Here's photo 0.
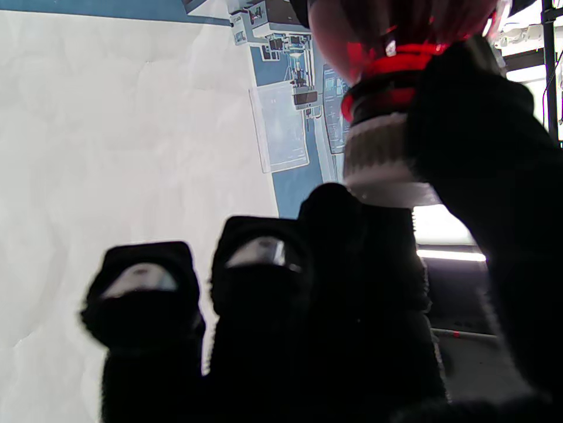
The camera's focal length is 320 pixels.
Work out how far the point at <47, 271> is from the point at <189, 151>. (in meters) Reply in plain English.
Going straight from the point at <47, 271> to the point at <189, 151> covers 0.315 meters.
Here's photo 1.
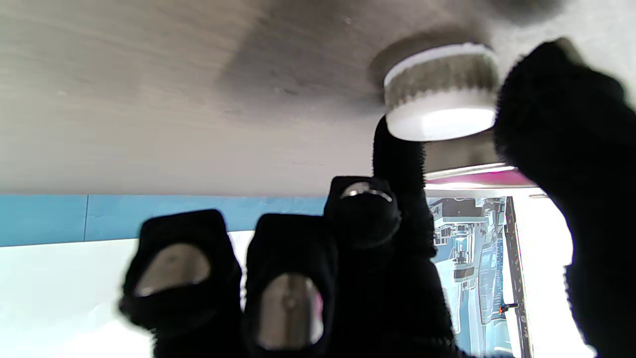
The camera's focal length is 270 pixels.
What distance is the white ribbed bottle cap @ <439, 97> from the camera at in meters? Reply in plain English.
The depth of the white ribbed bottle cap @ <439, 97> is 0.074 meters.
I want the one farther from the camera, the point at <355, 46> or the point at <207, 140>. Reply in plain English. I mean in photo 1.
Between the point at <207, 140> and the point at <355, 46>, the one that lies farther from the camera is the point at <207, 140>.
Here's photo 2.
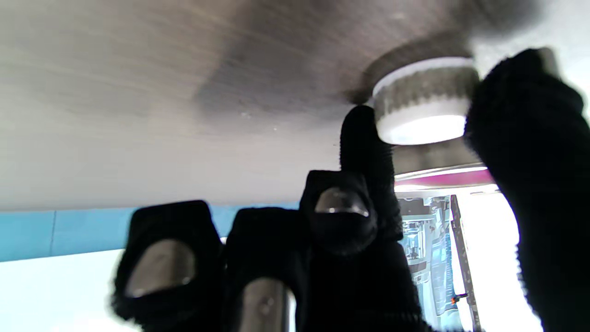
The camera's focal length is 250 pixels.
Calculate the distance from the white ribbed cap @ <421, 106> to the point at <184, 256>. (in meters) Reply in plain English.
Taking depth into account, the white ribbed cap @ <421, 106> and the point at <184, 256> are 0.083 meters apart.
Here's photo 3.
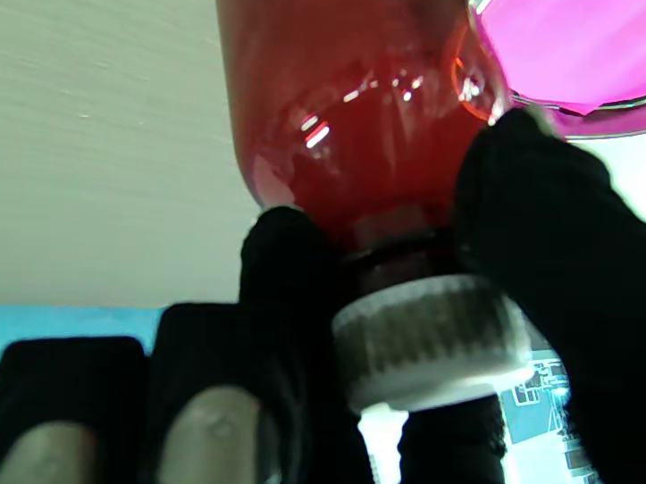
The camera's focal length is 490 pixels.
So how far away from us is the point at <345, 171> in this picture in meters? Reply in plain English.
The z-distance from the camera to the point at <345, 171> is 0.101 meters.
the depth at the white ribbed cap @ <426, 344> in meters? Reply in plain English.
From where the picture was taken, the white ribbed cap @ <426, 344> is about 0.085 meters away.
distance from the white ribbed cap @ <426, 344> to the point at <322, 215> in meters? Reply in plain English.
The estimated distance from the point at <322, 215> to the white ribbed cap @ <426, 344> is 0.035 meters.
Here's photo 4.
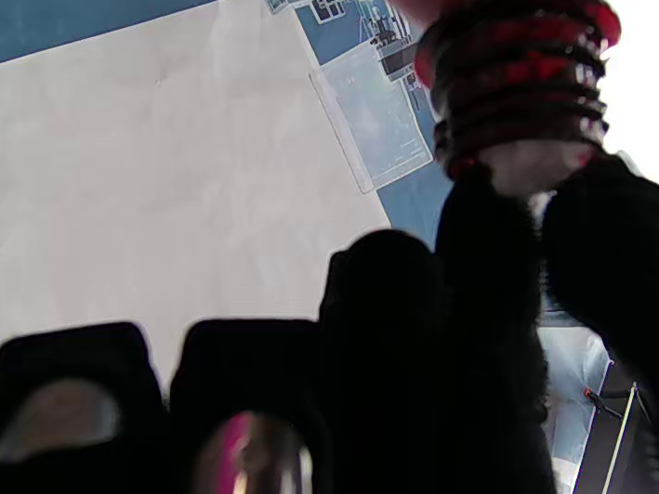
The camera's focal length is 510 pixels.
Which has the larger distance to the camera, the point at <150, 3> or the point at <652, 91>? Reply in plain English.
Comparing how far the point at <150, 3> and the point at <652, 91> are from the camera, the farther is the point at <652, 91>.
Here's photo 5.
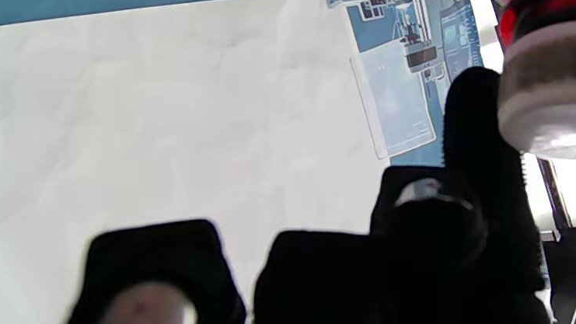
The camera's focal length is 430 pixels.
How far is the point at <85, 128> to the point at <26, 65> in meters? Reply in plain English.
Between the point at <85, 128> and the point at <26, 65>, the distance is 0.083 meters.
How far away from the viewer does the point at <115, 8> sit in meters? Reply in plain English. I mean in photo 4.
The range from the camera to the point at <115, 8> is 0.595 meters.
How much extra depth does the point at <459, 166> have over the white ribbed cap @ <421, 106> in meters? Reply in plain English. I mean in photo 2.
Taking the white ribbed cap @ <421, 106> as the reference, the point at <459, 166> is farther away by 0.046 meters.
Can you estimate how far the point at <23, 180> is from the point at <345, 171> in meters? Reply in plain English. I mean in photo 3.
A straight line from the point at <345, 171> to the point at <23, 180> would be 0.206 meters long.
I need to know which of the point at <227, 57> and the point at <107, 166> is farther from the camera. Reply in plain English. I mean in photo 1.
Of the two, the point at <227, 57> and the point at <107, 166>, the farther is the point at <107, 166>.
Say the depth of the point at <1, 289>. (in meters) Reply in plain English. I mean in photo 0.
The z-distance from the camera to the point at <1, 289> is 0.431 meters.
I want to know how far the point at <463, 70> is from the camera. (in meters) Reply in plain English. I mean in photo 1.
The point at <463, 70> appears at a camera distance of 0.072 meters.
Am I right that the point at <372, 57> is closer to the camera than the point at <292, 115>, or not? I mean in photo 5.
No
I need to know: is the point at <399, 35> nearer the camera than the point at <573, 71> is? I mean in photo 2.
Yes
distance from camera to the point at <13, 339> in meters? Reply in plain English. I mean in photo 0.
The z-distance from the camera to the point at <13, 339> is 0.441 meters.
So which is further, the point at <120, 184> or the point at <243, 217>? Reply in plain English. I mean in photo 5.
Seen from the camera, of the point at <120, 184> and the point at <243, 217> the further one is the point at <243, 217>.
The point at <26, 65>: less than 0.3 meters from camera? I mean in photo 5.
No
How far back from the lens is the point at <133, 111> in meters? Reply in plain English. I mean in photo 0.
Looking through the camera, the point at <133, 111> is about 0.561 meters away.
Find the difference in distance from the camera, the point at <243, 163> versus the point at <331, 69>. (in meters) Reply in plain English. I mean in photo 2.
The additional distance from the camera to the point at <243, 163>, beyond the point at <331, 69>, is 0.098 meters.
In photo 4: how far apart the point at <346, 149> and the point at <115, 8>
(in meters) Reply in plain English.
The real-world distance between the point at <346, 149> and the point at <115, 8> is approximately 0.382 meters.
